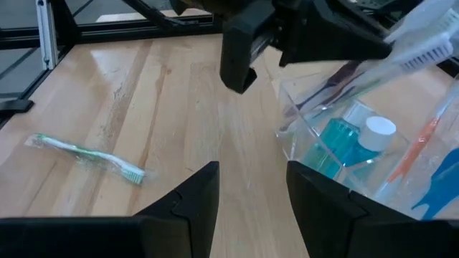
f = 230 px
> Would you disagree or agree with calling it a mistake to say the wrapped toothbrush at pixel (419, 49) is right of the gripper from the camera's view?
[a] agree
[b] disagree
[b]
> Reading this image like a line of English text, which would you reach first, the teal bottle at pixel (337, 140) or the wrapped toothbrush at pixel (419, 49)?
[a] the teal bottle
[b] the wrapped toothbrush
[a]
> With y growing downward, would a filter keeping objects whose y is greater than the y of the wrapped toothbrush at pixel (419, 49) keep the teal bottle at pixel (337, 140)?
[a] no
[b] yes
[b]
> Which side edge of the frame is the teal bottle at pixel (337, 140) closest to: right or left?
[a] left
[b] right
[b]
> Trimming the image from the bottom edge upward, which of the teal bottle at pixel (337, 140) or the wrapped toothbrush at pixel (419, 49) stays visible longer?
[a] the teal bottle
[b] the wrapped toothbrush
[b]
